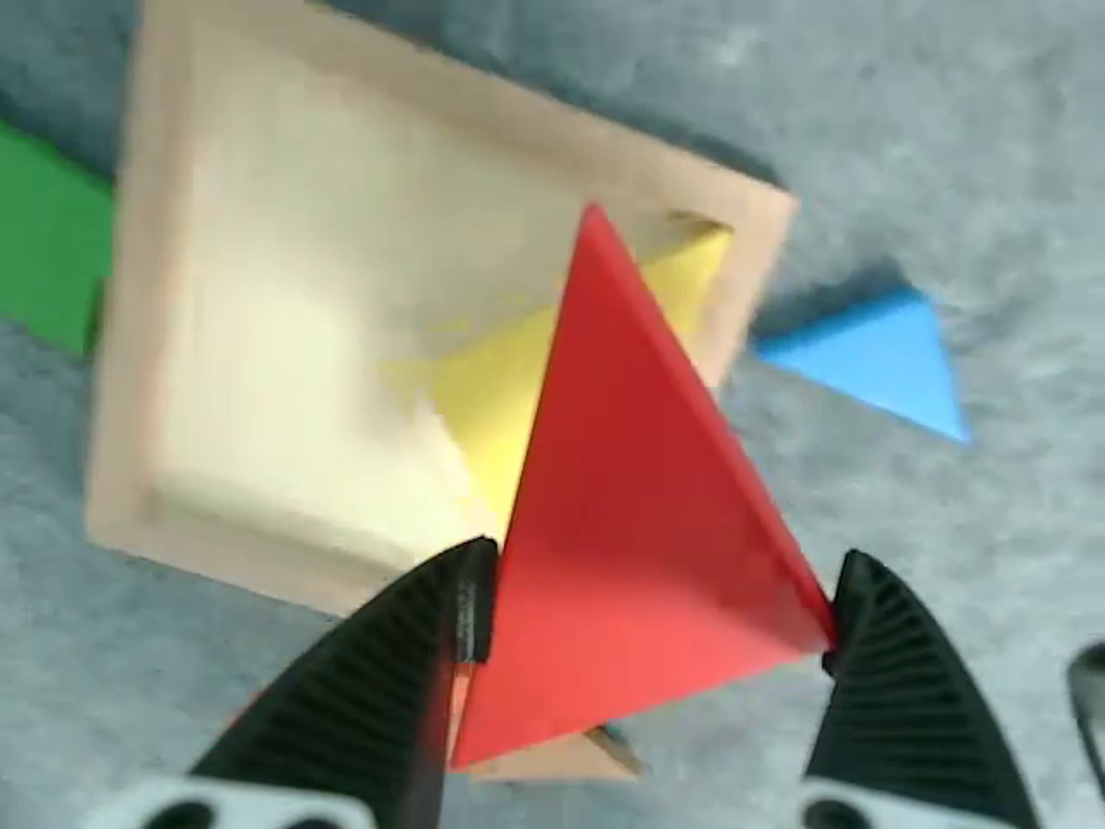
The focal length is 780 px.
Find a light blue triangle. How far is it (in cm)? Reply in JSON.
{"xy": [876, 353], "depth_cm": 15.5}
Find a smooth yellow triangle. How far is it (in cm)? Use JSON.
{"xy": [489, 384], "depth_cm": 15.9}
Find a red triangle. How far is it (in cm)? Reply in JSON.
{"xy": [674, 565], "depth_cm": 10.5}
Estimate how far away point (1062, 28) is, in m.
0.140
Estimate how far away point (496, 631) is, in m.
0.115
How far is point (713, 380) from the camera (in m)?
0.159
